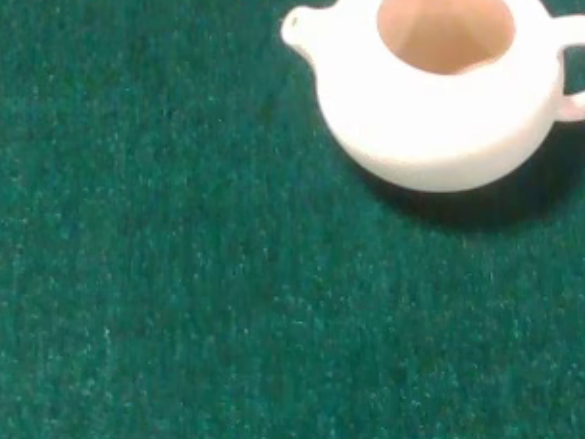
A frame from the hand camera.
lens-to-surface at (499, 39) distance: 39.7 centimetres
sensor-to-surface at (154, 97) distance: 44.6 centimetres
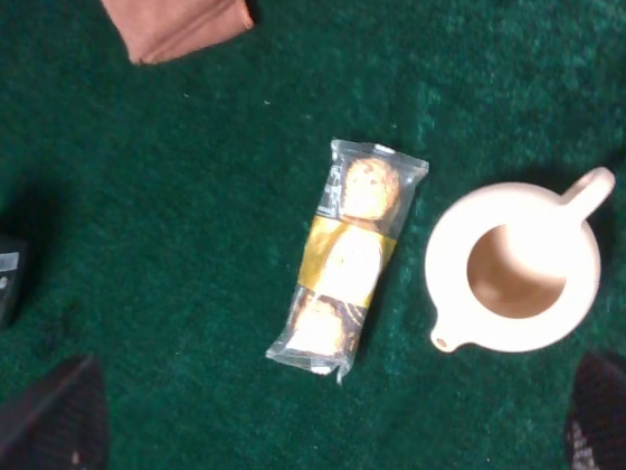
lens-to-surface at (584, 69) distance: 36.0 centimetres
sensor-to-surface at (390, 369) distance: 37.9 centimetres
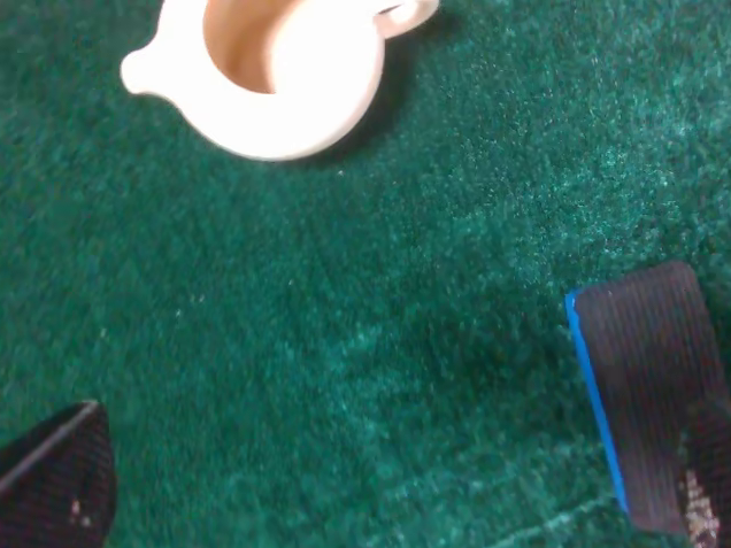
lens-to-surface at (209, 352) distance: 30.6 centimetres
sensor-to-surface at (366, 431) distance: 30.4 centimetres
